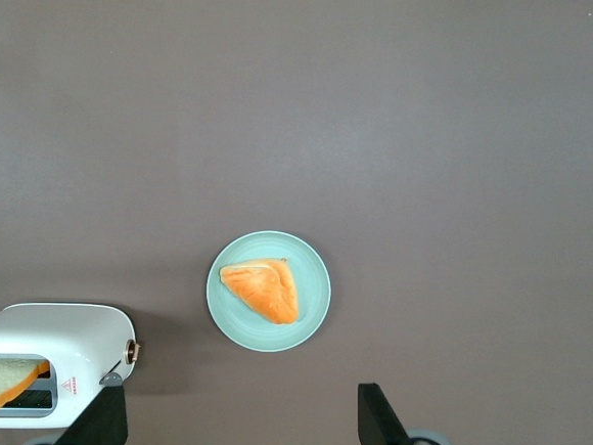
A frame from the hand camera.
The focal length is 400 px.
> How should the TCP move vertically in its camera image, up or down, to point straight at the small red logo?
down
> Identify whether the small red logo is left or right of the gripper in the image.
left
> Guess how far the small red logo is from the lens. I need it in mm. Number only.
508
